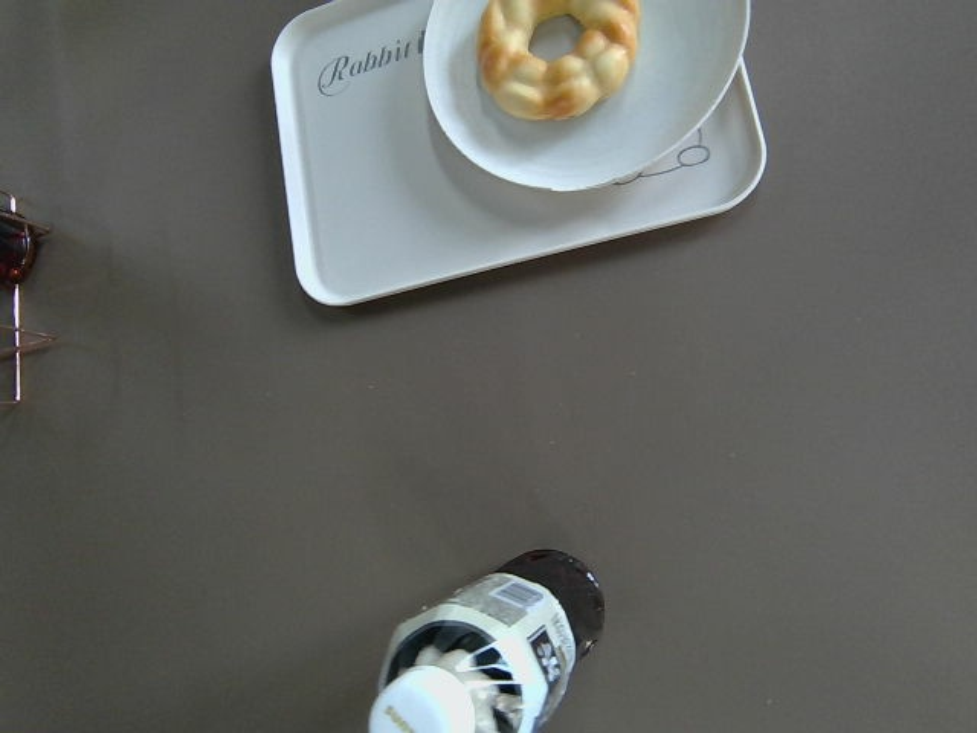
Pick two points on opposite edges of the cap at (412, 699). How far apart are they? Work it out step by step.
Real span ~ 3.3 cm
Edges: (376, 699), (472, 699)
Span in pixels = 472 - 376 = 96 px
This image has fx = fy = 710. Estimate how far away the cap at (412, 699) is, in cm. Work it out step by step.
Distance from the camera = focal length * real span / span in pixels = 710 * 3.3 / 96 = 24.4 cm
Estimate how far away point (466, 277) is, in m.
0.458
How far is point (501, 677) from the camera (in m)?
0.252
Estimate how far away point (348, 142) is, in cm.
49.5
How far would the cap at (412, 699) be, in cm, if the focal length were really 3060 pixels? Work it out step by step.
Distance from the camera = focal length * real span / span in pixels = 3060 * 3.3 / 96 = 105.2 cm
